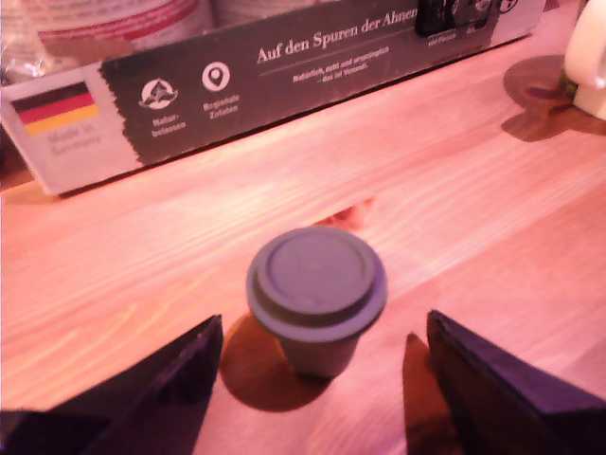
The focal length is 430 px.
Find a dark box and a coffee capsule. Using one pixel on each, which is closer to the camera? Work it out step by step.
Dark box: at (284, 65), depth ≈ 19.5 cm
Coffee capsule: at (317, 296), depth ≈ 9.9 cm
Compare the depths: 9.9 < 19.5
Answer: coffee capsule
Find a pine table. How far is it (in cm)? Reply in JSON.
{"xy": [491, 246], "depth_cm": 16.0}
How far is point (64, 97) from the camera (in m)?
0.16
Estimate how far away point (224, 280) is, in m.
0.15
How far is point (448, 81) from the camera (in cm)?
24.1
